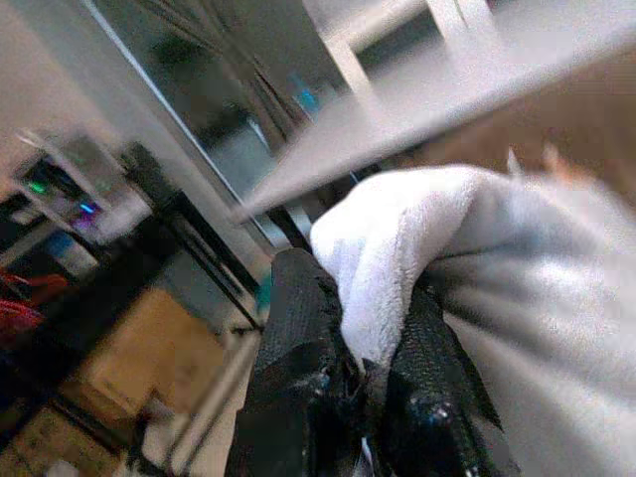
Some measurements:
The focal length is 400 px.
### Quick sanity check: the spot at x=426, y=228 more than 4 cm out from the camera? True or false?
true

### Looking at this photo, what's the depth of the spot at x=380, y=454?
Depth: 6.3 cm.

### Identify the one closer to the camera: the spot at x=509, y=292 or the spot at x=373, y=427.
It's the spot at x=373, y=427.

